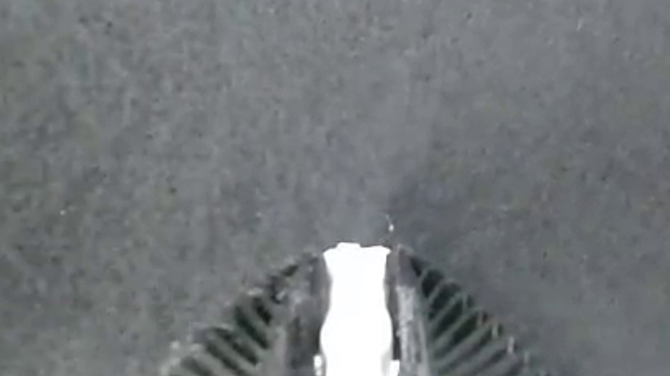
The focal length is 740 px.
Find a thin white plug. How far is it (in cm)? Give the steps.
Position in the image: (356, 342)
Edges: (320, 348), (391, 354)
Size in pixels = sqrt((391 - 320)^2 + (354 - 348)^2) = 71 px
Physical size: about 1.1 cm
Distance = focal length * physical size / size in pixels = 740 * 1.1 / 71 = 11.5 cm
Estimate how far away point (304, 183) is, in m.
0.136
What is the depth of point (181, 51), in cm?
13.1
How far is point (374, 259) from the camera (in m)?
0.128
